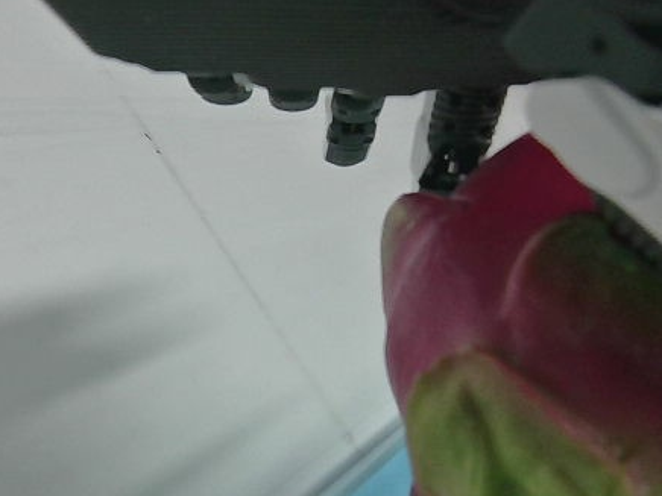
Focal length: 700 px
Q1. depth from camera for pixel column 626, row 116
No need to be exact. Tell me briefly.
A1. In camera coordinates, pixel column 626, row 116 has a depth of 8 centimeters.

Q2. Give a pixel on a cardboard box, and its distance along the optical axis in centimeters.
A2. I can't find the cardboard box in this picture.

